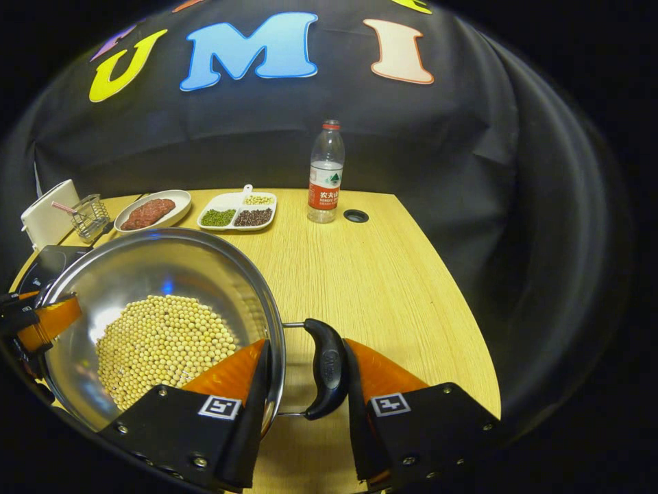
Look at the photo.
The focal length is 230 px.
Okay, how far behind pixel (241, 298) does pixel (463, 133) sit?
[a] 18.8 in
[b] 10.9 in
b
Okay, how far behind pixel (146, 368) does pixel (247, 95) sit?
[a] 1.4 in
[b] 2.7 in
[c] 5.2 in
[d] 10.2 in
d
What is the depth value of pixel (385, 197)?
[a] 42.7 in
[b] 23.0 in
b
Quick one: depth of pixel (225, 259)?
[a] 14.1 in
[b] 7.1 in
b
What's the camera depth reading for pixel (255, 173)?
[a] 14.4 in
[b] 10.1 in
[c] 29.3 in
[d] 20.6 in
d
how far pixel (255, 173) from pixel (225, 259)
[a] 16.7 in
[b] 4.0 in
[c] 8.1 in
a
What distance is there between pixel (247, 95) and pixel (385, 197)?
[a] 31.5 in
[b] 18.6 in
[c] 6.5 in
[d] 11.0 in
b
